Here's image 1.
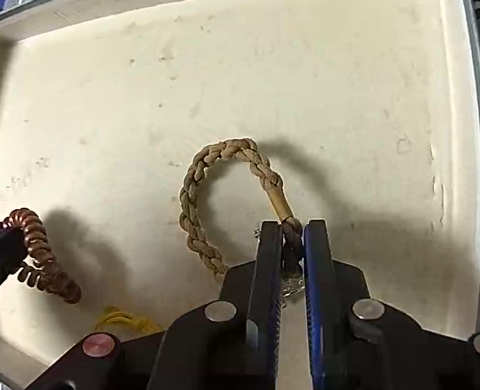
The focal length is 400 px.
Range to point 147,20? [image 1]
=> approximately 18.5 centimeters
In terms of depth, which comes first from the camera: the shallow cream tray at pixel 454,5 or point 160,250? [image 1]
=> the shallow cream tray at pixel 454,5
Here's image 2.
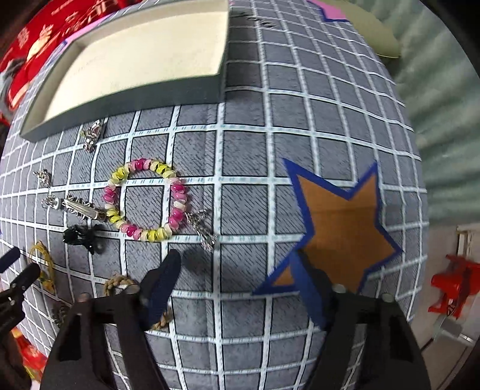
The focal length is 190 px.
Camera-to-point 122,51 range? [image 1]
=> approximately 19.0 centimeters
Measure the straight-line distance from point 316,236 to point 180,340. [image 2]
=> approximately 14.3 centimeters
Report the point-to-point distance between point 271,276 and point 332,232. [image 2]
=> approximately 6.1 centimeters
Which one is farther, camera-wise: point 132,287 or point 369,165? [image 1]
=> point 132,287
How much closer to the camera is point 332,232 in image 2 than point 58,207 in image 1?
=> 6.6 centimeters
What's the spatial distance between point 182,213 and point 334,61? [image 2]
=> approximately 25.7 centimeters
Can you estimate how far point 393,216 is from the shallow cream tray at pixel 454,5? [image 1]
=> approximately 8.1 centimeters
